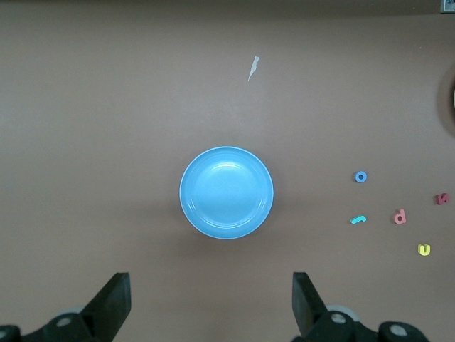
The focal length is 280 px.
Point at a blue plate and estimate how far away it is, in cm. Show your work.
Location: (226, 185)
Endpoints: (193, 159), (259, 225)
Size in pixels = √((259 − 193)² + (225 − 159)²) = 93 px
True size ≈ 19.7 cm
Depth = focal length × true size / size in pixels = 280 × 19.7 / 93 = 59.3 cm
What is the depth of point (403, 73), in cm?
59.0
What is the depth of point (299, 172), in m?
0.606
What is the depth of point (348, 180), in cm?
61.1
